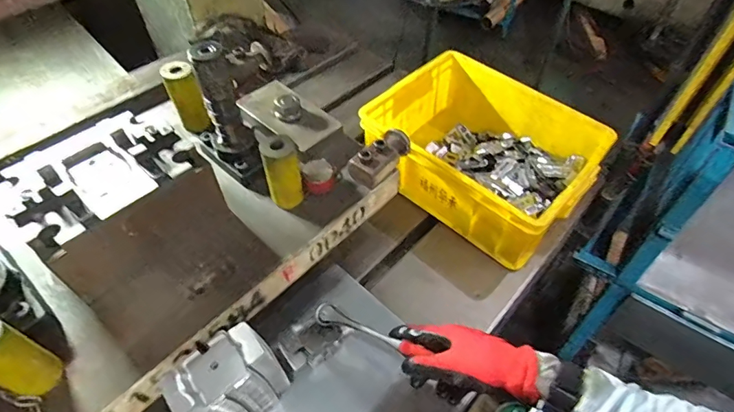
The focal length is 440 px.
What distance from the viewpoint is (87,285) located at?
1.610 feet

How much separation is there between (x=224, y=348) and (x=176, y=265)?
126 millimetres

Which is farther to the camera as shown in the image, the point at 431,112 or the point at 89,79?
the point at 89,79

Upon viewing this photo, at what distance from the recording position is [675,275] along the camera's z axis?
38.06 inches

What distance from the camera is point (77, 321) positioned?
49.5cm

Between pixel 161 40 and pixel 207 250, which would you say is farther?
pixel 161 40

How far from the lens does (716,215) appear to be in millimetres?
1043

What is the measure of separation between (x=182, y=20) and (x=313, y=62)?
0.287m

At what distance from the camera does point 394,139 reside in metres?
0.625

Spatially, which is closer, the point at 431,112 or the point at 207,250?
the point at 207,250

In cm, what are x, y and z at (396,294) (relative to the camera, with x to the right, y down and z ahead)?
(4.6, 13.4, 67.2)

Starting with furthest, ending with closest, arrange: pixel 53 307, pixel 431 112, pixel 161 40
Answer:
pixel 161 40, pixel 431 112, pixel 53 307

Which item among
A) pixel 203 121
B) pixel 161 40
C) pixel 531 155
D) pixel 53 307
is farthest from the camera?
pixel 161 40

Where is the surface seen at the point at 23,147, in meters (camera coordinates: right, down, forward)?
(-0.565, -0.097, 0.772)

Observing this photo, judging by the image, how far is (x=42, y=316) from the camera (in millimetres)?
478

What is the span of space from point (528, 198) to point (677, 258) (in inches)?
23.75

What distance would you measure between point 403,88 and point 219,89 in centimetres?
35.2

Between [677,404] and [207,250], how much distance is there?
0.500m

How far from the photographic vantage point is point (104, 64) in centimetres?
113.8

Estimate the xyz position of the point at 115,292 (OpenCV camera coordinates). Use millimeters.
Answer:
(-271, 93, 503)

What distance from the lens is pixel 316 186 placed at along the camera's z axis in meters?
0.585

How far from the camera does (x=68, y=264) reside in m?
0.473

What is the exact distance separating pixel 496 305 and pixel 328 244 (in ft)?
0.878
